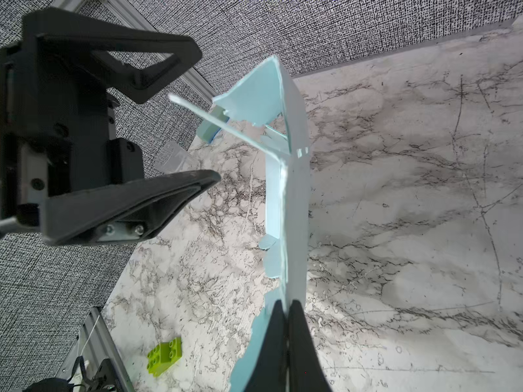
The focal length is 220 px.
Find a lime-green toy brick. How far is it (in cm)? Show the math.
Position in the image: (164, 354)
Edge pixels: (156, 345), (173, 364)
Size in the image = √((173 − 156)² + (364 − 345)²) = 25 px
Physical size ≈ 4.2 cm
Distance from the camera = focal length × physical size / size in the image = 220 × 4.2 / 25 = 37.0 cm
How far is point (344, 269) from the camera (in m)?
0.294
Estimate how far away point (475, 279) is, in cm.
22.1
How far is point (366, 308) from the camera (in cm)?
26.1
